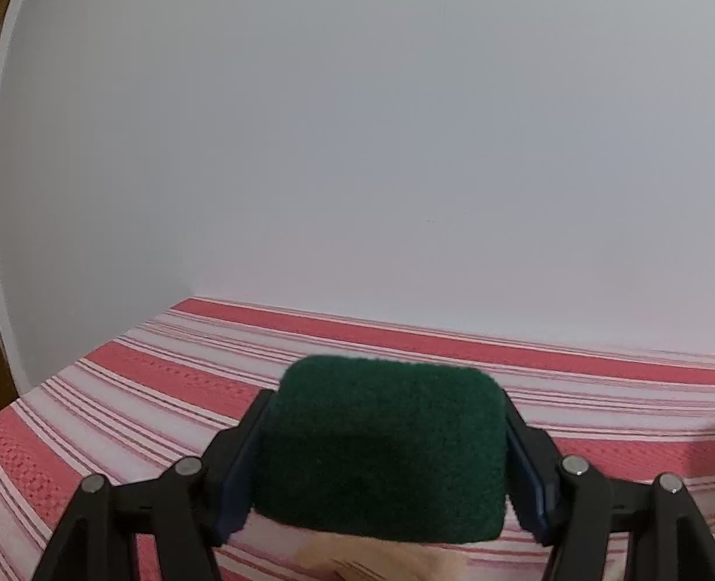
1. Need depth of point (457,30) from the camera. Round it.
33 cm
2. Next: depth of point (516,327) minus depth of point (519,376). Round it.
9 cm
3. Please determine how far apart point (240,212) and point (528,79) are. Round it.
41 cm
4. Could you check which is nearer to the camera, point (528,79) or point (240,212)?
point (528,79)
5. I need the actual distance from point (519,376) to point (457,30), not the on-screen one. Round it.
40 cm
6. i need the depth for point (255,572)
Round it.
14 cm
7. In this picture, how far from the camera is point (512,253)? Round it.
40 cm
8. Taking depth into account, what's the distance between point (512,253) and point (516,327)? Round it.
10 cm
